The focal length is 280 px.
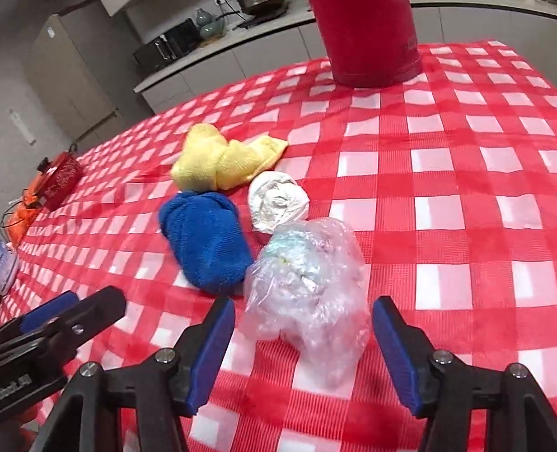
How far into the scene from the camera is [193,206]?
0.680 feet

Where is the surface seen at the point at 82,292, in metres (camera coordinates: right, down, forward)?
(-0.256, 0.085, 0.286)

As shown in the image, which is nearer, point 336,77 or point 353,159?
point 353,159

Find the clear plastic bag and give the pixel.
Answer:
(309,284)

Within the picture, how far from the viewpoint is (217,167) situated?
25.2 cm

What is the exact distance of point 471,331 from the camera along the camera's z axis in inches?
4.56

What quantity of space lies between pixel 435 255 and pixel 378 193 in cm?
6.7

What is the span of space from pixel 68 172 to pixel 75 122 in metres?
1.937

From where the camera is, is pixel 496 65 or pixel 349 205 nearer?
pixel 349 205

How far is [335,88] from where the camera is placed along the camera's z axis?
0.332m

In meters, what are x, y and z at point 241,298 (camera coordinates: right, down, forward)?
(-0.026, 0.051, 0.190)

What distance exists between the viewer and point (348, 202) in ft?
0.673

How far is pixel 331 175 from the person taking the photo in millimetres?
231

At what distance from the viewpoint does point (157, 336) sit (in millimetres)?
200

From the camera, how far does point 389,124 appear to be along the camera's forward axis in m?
0.245

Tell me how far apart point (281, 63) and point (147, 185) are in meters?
1.430

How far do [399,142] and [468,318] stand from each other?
0.164 metres

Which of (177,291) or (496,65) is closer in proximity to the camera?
(177,291)
